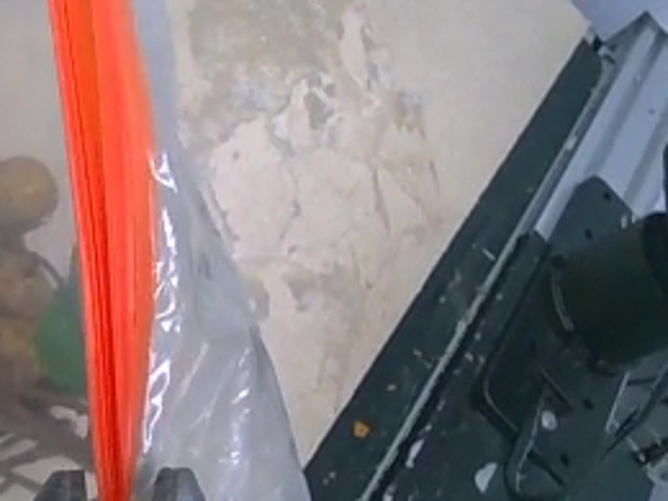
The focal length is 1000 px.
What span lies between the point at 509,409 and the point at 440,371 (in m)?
0.04

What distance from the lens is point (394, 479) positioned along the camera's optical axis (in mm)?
429

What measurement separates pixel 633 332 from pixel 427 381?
0.11m

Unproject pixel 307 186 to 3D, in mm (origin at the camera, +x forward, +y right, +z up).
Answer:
(476, -14, 30)

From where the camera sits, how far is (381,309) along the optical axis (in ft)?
1.54

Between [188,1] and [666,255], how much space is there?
25.3 cm

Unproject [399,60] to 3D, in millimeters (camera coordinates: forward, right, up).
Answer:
(564, 34, 103)

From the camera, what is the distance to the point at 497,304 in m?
0.52

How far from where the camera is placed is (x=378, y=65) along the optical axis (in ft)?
1.81

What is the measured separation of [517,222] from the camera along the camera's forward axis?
56.7 cm

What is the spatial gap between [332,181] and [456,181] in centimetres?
8.9

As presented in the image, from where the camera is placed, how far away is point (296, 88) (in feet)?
1.64

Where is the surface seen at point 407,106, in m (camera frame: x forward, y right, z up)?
(0.551, 0.037, 0.076)

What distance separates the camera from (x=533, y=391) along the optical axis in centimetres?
49.7

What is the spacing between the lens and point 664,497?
528 mm

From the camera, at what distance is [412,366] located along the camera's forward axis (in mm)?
468
